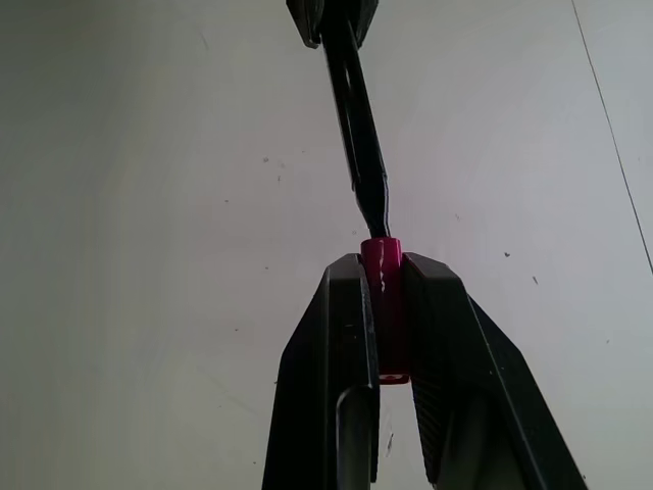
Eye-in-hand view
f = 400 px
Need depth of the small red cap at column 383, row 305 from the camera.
8.9 centimetres, roughly.
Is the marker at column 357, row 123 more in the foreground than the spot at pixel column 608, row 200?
Yes
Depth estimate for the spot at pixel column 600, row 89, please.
It's about 29.9 centimetres away.
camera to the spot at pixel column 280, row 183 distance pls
I'd say 17.8 centimetres.
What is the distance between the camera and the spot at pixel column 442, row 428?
That's 6.6 centimetres.
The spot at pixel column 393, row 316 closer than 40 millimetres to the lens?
No
